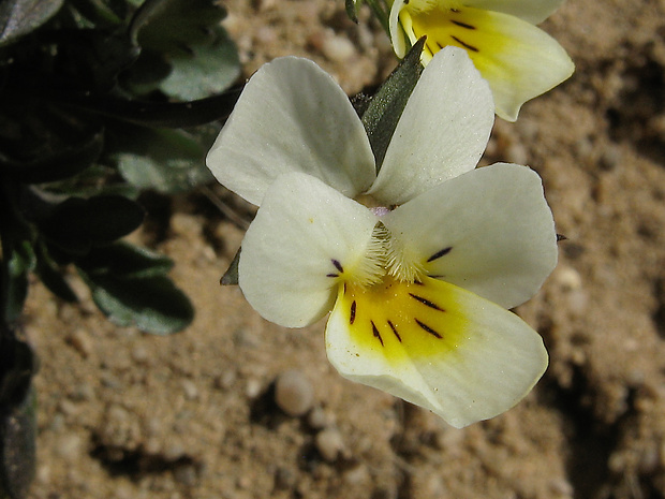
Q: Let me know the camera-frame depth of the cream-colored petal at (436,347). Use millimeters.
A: 59 mm from the camera.
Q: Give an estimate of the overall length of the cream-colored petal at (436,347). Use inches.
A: 0.4 in end to end.
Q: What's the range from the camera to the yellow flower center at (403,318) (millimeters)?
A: The yellow flower center at (403,318) sits about 60 mm away.
